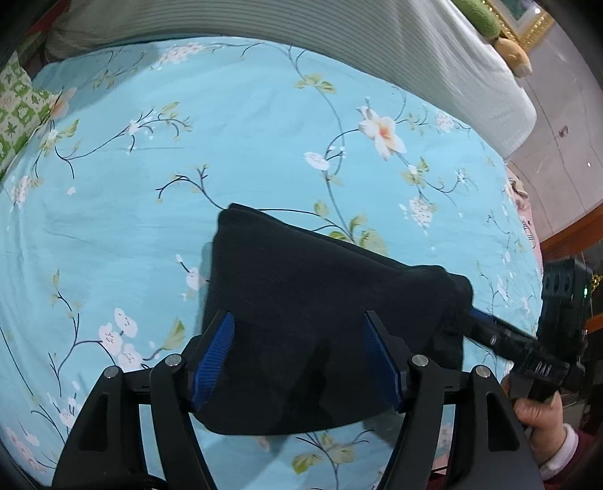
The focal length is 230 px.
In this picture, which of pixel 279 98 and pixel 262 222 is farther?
pixel 279 98

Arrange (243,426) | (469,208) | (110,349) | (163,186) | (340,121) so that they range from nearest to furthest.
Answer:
(243,426) → (110,349) → (163,186) → (340,121) → (469,208)

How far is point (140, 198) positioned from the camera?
191 millimetres

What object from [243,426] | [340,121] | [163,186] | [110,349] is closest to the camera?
[243,426]

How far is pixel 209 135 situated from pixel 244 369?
0.25 m

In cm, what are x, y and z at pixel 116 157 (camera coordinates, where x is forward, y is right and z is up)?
(19.0, -20.5, 11.0)

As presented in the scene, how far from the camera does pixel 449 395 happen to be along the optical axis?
6.1cm

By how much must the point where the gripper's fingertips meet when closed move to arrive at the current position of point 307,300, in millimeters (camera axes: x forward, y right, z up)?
(21, 7, 5)

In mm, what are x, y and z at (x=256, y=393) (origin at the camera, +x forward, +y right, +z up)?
(126, -25, -87)

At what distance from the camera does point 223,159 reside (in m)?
0.23

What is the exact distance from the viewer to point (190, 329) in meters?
0.17

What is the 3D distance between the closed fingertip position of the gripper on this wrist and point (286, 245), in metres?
0.05

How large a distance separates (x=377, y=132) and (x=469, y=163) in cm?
29.6

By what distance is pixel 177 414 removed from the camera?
4.9 cm

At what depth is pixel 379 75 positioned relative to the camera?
14.45 inches

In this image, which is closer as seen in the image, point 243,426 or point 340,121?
point 243,426

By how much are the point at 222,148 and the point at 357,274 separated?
7.81 inches

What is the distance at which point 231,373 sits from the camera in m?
0.13

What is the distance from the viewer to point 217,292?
14.4cm

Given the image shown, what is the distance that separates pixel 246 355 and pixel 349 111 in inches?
14.61

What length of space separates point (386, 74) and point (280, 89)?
27.0 cm

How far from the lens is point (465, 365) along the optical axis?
0.24 m

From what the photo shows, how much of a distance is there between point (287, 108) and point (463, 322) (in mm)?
326

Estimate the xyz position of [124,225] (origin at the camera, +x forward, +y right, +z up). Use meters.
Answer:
(0.178, -0.164, 0.028)

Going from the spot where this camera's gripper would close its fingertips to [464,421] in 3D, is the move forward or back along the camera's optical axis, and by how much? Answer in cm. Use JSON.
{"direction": "back", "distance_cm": 8.0}

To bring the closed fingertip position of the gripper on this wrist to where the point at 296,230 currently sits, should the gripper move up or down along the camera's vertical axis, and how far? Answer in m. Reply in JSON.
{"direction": "up", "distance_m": 0.052}

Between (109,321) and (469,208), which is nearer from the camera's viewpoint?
(109,321)
